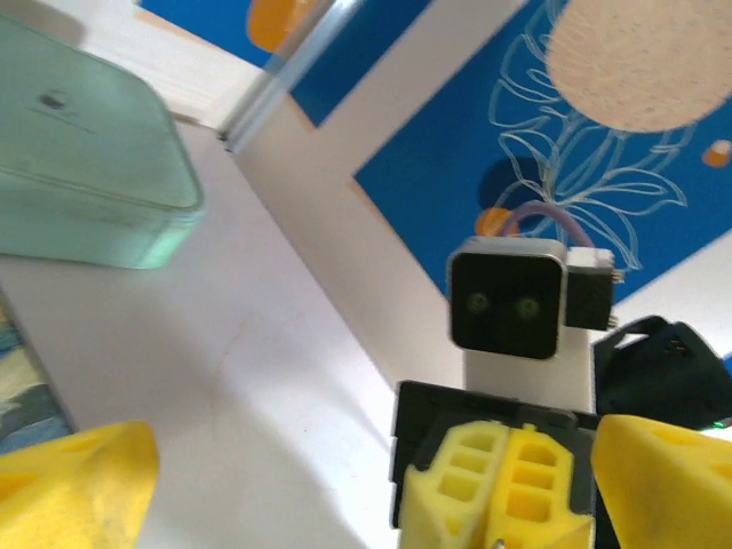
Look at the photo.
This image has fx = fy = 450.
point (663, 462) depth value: 7 centimetres
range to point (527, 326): 17 centimetres
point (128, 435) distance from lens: 9 centimetres
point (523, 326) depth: 17 centimetres
